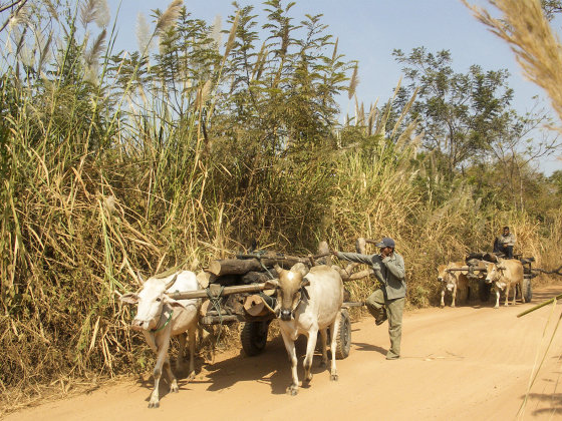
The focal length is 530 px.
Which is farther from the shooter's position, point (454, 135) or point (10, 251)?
point (454, 135)

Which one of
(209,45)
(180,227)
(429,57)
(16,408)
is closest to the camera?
(16,408)

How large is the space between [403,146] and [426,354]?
27.2ft

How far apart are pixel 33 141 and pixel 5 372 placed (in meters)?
2.95

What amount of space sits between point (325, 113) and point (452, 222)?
6152 millimetres

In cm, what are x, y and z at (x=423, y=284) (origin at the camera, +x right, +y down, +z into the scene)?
(348, 181, 1296)

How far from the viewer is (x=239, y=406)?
5.64m

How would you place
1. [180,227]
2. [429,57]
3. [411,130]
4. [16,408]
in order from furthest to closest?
[429,57], [411,130], [180,227], [16,408]

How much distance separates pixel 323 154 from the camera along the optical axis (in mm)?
9612

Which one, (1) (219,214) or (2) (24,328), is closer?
(2) (24,328)

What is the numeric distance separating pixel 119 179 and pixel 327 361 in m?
3.90

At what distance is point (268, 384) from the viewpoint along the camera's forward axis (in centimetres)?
639

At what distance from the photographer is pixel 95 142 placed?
747 cm

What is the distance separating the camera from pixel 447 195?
14.8 meters

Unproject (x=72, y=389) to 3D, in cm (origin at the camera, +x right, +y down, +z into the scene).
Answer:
(-249, 214, 631)

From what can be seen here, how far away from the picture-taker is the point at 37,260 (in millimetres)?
6528

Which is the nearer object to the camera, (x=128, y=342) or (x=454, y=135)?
(x=128, y=342)

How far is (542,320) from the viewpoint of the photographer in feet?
32.1

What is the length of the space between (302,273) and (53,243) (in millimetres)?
3121

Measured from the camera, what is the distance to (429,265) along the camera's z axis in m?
13.1

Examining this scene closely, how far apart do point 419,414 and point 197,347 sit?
382cm

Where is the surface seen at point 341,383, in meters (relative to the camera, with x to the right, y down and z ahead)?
(0.73, 2.07, 6.33)

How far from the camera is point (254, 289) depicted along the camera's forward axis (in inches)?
233
